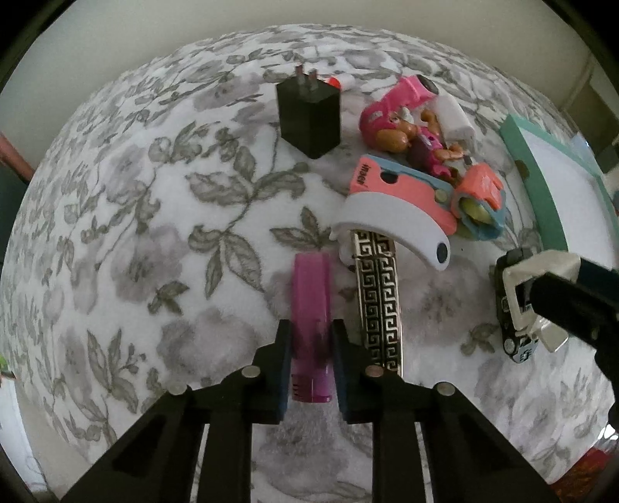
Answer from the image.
How wide does the pink lighter at 312,379 measure (mm)? Roughly is fine.
Approximately 18 millimetres
The gold patterned lighter at 375,250 and the pink lighter at 312,379: distance (mm)? Roughly is fine.
Approximately 72 millimetres
